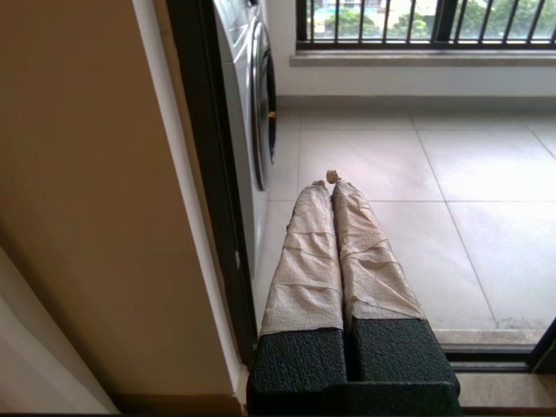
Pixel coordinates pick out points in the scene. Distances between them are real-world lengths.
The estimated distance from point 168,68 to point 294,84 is 69 inches.
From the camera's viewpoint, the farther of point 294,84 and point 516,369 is point 294,84.
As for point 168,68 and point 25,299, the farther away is point 25,299.
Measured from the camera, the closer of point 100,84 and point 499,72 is point 100,84.
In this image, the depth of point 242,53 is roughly 36 inches.
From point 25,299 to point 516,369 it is 44 inches.
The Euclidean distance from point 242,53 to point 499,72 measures 66 inches.
